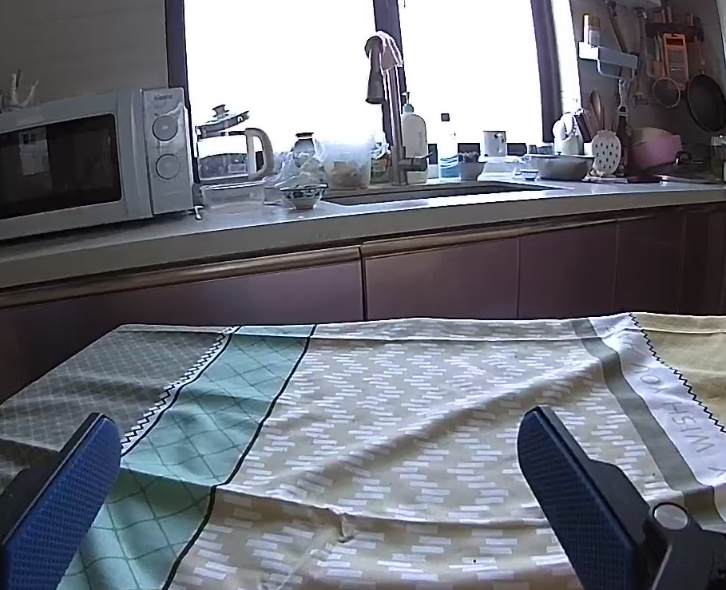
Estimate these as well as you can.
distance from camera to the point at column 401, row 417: 14 inches
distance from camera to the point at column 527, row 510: 10 inches
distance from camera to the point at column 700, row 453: 10 inches
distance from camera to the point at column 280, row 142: 54 inches
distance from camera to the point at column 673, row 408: 13 inches
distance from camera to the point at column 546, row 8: 65 inches
